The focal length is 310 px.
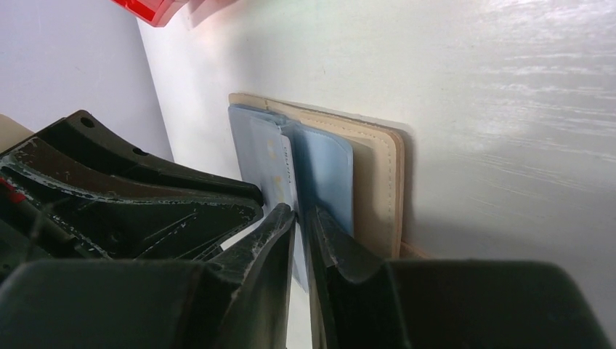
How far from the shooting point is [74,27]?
584 mm

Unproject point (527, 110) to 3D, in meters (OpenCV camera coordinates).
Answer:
(0.049, -0.014, 0.069)

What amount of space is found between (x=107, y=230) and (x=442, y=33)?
0.18 m

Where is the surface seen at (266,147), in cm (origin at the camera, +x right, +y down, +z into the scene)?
(-2.2, -1.4, 17.6)

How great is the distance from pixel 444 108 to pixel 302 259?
115mm

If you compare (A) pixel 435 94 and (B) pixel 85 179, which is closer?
(A) pixel 435 94

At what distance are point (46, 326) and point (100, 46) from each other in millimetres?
744

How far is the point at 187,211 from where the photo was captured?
178 mm

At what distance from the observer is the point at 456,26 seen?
3.04 inches

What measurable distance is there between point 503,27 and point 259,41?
0.432 feet

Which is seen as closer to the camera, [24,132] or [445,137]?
[445,137]

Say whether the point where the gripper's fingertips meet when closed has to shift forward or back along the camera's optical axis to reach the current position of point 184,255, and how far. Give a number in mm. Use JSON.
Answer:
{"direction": "forward", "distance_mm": 40}

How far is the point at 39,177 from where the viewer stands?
14.5 centimetres

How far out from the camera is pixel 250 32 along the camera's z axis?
17.8 centimetres

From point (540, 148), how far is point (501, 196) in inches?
0.62

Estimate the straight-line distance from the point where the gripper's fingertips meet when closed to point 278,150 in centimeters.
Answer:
3.5

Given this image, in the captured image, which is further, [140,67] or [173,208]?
[140,67]

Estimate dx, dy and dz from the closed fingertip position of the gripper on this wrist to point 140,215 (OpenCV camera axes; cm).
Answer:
(-8.8, 0.5, 2.2)

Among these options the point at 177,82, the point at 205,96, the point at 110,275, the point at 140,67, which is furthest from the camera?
the point at 140,67

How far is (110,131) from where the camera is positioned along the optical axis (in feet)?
0.64

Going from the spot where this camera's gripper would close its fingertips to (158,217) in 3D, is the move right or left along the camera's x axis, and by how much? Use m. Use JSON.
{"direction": "left", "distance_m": 0.080}

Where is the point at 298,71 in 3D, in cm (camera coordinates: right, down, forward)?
(-0.3, -4.7, 14.6)

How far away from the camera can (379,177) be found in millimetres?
112

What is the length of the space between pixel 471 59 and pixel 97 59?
731mm

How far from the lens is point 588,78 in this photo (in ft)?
0.19

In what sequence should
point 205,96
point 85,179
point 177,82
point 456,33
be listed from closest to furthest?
point 456,33 < point 85,179 < point 205,96 < point 177,82

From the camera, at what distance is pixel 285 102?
0.17 meters
